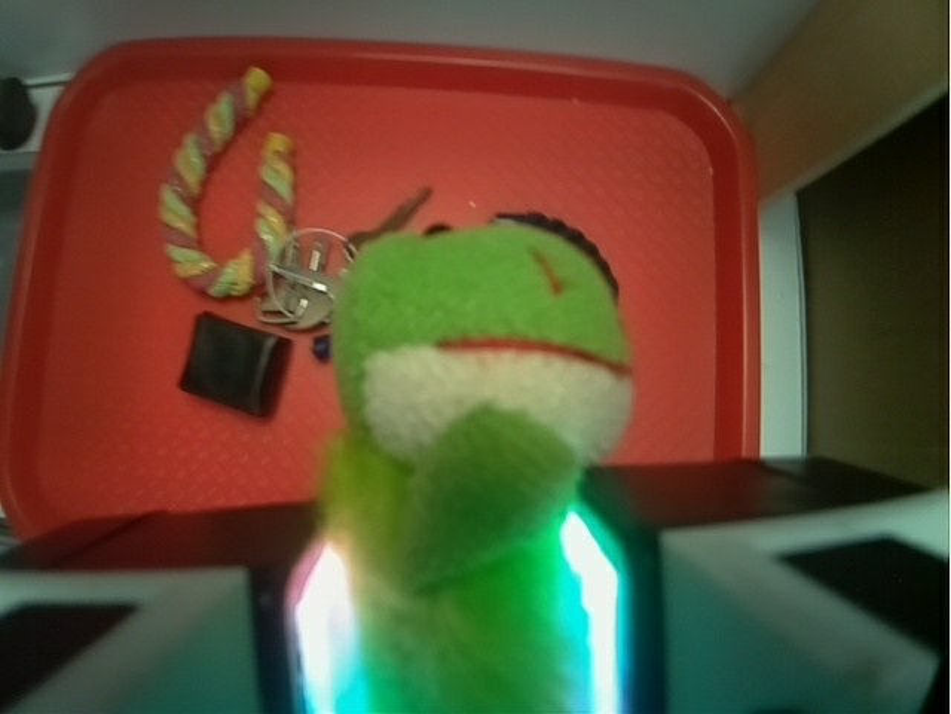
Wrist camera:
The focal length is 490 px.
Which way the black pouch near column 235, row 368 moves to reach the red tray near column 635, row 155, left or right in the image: right.
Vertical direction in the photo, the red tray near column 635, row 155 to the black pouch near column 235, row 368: down.
